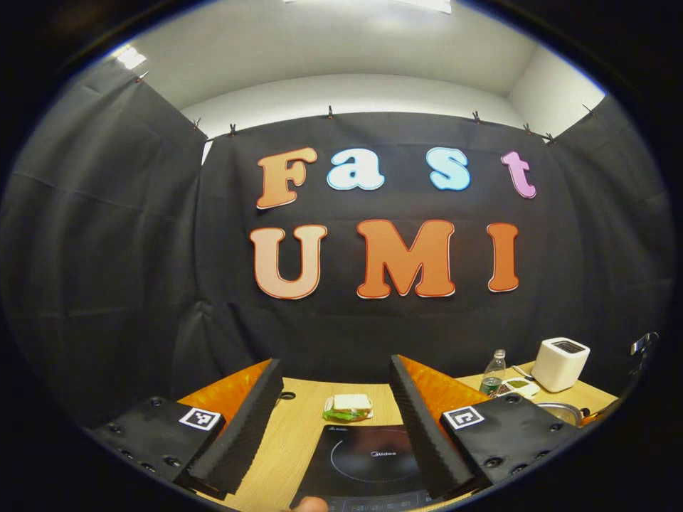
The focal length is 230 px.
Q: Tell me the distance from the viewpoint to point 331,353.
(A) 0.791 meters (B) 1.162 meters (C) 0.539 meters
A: A
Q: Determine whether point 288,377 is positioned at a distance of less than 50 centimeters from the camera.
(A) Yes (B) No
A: B
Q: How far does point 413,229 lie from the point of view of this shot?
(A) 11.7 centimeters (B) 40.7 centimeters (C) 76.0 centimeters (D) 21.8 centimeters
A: C
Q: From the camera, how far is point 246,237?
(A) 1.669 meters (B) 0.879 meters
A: B
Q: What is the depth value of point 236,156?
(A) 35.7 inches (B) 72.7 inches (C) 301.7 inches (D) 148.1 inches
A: A
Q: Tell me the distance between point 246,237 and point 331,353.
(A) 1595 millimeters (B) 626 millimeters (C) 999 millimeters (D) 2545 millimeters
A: B
